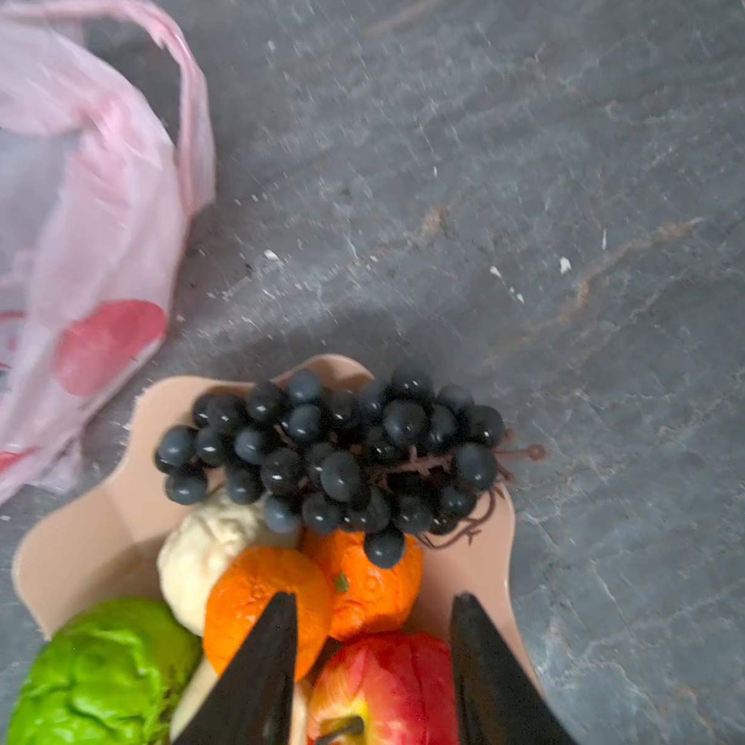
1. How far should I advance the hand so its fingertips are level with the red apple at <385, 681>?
I'd say 36mm.
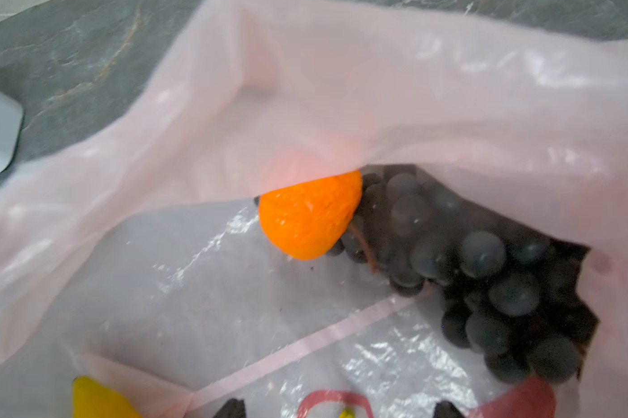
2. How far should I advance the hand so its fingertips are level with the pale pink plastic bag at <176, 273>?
I'd say 129mm.
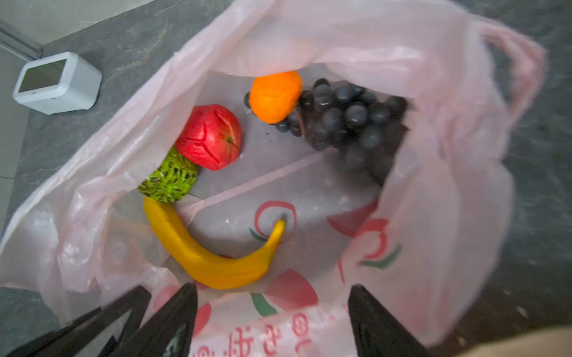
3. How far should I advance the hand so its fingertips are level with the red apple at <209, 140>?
I'd say 138mm.
